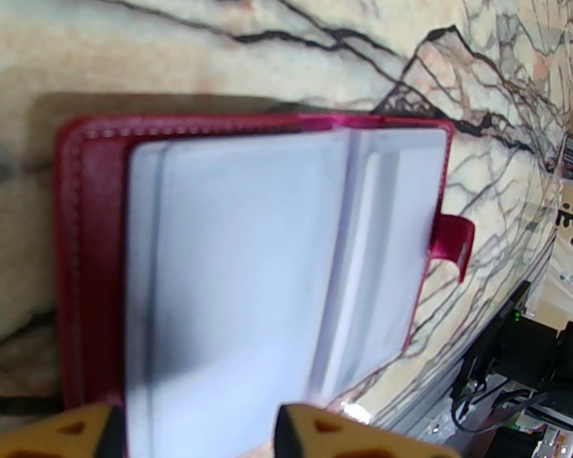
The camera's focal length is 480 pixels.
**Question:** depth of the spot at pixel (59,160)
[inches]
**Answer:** 2.7

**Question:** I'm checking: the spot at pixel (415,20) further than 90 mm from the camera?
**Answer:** Yes.

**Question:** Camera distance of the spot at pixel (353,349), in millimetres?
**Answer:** 159

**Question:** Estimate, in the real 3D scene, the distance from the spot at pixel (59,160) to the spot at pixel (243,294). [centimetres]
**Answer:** 5.4

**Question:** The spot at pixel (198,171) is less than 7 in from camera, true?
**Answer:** Yes.

